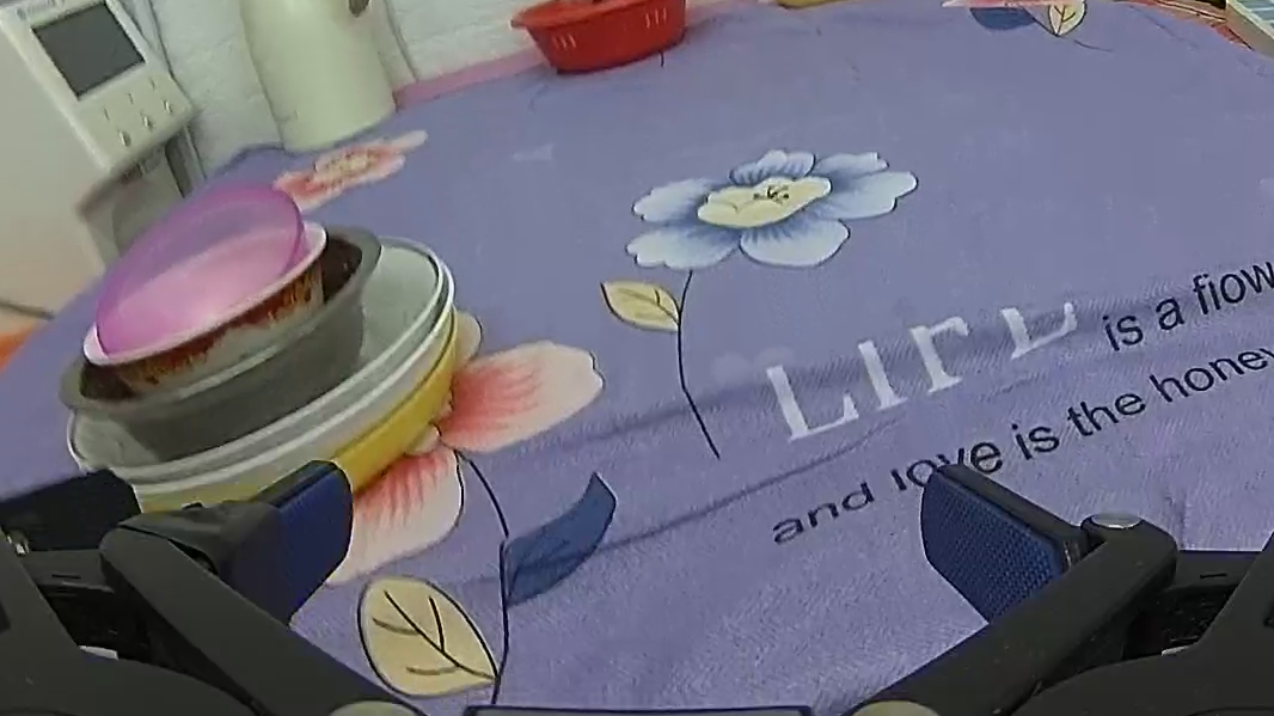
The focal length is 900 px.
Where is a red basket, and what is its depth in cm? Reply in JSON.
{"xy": [637, 18], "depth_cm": 79.1}
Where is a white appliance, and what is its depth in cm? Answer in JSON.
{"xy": [6, 164], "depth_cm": 76.1}
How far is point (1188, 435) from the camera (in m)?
0.209
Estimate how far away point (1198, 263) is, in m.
0.275
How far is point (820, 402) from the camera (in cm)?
27.2
